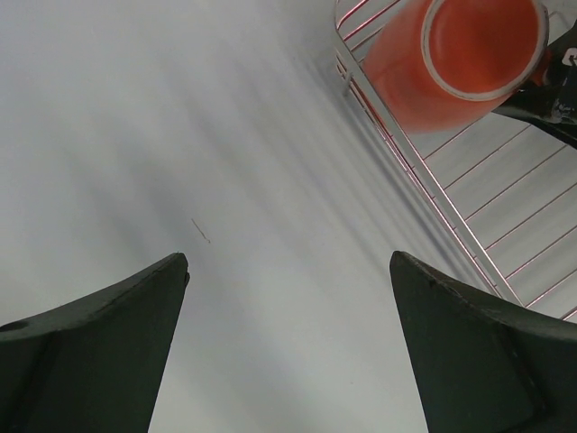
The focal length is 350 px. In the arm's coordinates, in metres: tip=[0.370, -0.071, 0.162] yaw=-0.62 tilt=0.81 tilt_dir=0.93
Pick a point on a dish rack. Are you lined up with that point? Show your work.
Dish rack: pixel (498, 179)
Spot straight below the gripper: (285, 229)
Offset right in the image ≈ 0.181 m
Offset up in the image ≈ 0.038 m
Image right, in the arm's axes = (cos(yaw), sin(yaw)) = (cos(-0.62), sin(-0.62)) = (0.814, -0.581)
Image up, in the arm's axes = (-sin(yaw), cos(yaw)) = (0.581, 0.814)
Move = offset right × image right + offset up × image up = 0.181 × (0.814, -0.581) + 0.038 × (0.581, 0.814) = (0.169, -0.074) m
New position = tip + move = (0.370, -0.071) + (0.169, -0.074) = (0.539, -0.145) m
Distance to move = √(0.169² + (-0.074)²) = 0.184 m
Lined up (within 0.02 m)? 0.184 ≥ 0.02, so no
